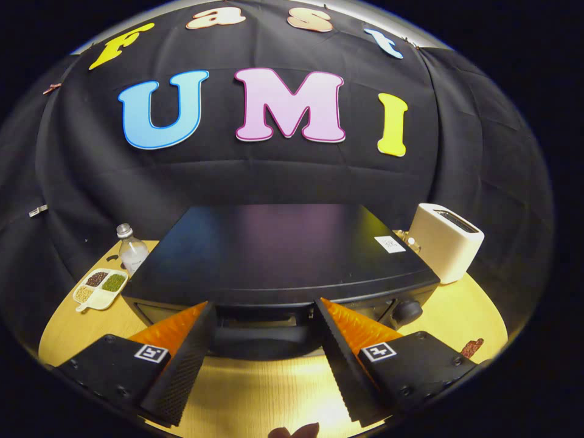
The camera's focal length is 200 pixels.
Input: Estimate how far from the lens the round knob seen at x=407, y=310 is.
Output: 0.162m
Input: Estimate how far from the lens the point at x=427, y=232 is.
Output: 0.441m
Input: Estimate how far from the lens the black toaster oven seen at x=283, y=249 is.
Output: 0.205m
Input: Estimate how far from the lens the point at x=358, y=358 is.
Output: 0.068m
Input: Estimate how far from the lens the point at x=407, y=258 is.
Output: 0.198m
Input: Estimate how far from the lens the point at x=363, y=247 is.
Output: 0.216m
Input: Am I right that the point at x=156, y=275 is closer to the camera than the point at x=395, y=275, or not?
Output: yes
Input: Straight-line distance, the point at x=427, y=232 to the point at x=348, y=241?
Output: 0.368m
